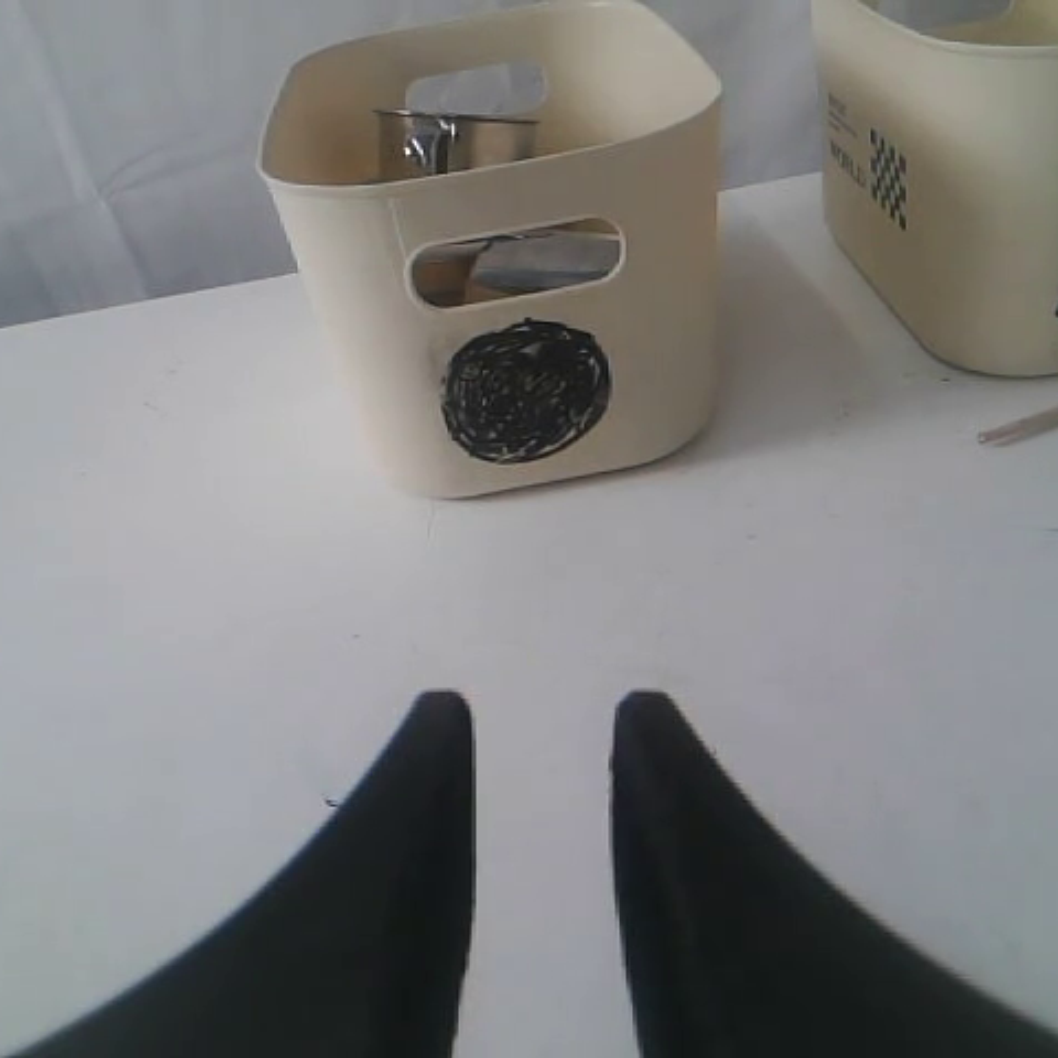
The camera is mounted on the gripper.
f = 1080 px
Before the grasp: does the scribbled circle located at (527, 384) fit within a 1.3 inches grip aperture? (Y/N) N.
